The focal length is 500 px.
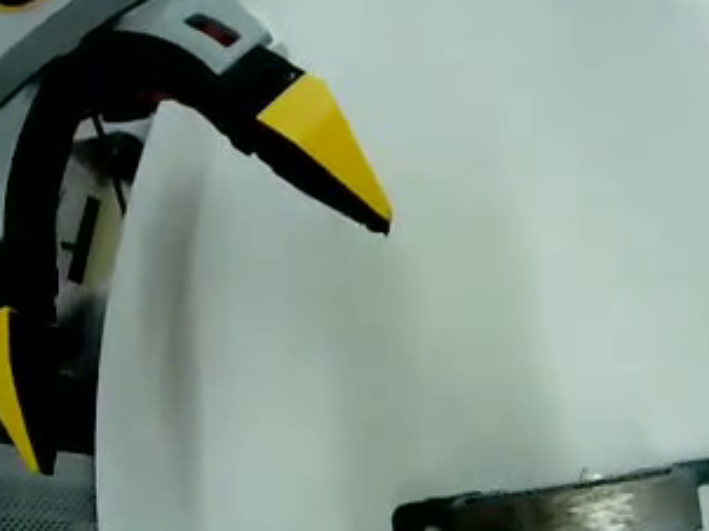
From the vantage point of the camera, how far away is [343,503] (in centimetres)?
18.9

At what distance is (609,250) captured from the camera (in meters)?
0.196

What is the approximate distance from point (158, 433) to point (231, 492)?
5.7 centimetres

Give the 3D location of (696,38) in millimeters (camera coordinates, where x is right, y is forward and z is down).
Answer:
(198, 237, -157)

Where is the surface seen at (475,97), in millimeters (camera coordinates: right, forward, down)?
(62, 260, -95)

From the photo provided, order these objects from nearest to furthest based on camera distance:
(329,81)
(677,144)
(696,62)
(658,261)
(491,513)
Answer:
(491,513) → (658,261) → (677,144) → (696,62) → (329,81)

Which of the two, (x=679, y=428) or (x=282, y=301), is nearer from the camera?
(x=679, y=428)

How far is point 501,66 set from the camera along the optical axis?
26.6cm

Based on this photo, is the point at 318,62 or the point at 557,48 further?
the point at 318,62

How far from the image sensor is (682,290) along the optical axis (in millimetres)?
177

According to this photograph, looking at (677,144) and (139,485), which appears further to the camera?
(139,485)

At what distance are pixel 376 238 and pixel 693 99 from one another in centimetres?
18.9

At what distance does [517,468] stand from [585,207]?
0.121 metres

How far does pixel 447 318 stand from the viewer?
208mm

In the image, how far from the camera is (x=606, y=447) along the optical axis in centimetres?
16.1

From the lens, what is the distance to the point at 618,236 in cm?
19.7

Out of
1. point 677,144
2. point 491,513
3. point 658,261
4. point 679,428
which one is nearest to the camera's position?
point 491,513

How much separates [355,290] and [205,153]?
159mm

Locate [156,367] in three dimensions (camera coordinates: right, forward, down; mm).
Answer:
(-112, 256, 50)

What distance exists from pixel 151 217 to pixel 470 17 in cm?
24.1

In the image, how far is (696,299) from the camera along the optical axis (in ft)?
0.566

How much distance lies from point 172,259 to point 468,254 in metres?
0.173

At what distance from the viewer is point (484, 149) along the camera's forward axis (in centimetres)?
24.2
